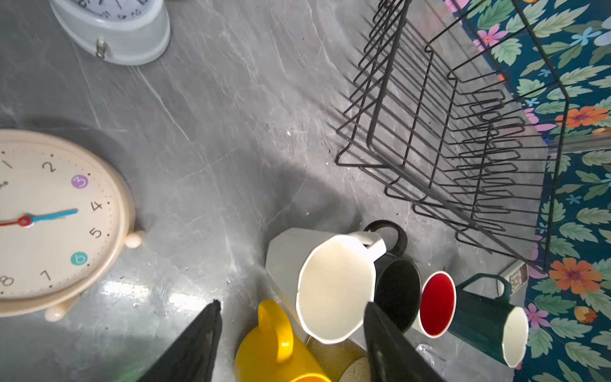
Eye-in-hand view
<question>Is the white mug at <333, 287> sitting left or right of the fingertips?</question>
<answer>right</answer>
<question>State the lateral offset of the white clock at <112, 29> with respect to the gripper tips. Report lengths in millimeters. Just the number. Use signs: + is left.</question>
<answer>139</answer>
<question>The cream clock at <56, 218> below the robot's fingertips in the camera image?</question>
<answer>no</answer>
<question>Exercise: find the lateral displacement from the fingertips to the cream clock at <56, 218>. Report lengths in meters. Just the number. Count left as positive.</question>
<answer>0.182</answer>
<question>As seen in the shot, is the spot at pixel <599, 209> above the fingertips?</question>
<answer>yes</answer>
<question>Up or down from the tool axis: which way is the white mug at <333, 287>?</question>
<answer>down</answer>
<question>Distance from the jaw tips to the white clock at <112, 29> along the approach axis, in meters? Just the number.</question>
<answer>0.144</answer>
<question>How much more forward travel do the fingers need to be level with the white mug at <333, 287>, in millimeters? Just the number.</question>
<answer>97</answer>
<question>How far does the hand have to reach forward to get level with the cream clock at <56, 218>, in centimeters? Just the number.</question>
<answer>8.0</answer>
